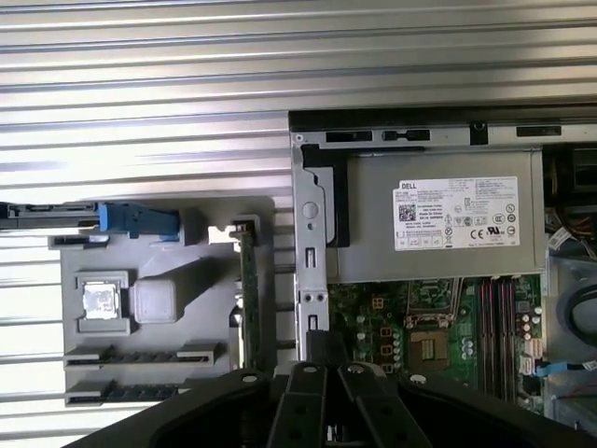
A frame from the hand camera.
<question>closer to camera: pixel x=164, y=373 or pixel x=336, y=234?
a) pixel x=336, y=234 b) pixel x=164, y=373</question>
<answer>a)</answer>
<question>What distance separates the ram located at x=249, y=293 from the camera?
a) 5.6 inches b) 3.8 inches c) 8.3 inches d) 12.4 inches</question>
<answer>d)</answer>
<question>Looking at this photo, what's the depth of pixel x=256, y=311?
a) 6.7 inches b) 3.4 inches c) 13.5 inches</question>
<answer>c)</answer>
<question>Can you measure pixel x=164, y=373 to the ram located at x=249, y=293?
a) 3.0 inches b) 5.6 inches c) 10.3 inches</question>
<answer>b)</answer>
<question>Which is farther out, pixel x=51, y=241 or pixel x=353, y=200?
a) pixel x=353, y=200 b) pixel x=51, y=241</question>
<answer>b)</answer>
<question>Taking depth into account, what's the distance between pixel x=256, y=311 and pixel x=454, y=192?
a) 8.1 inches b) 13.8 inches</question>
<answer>a)</answer>
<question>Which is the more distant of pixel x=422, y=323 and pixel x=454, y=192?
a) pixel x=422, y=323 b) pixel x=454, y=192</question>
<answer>a)</answer>
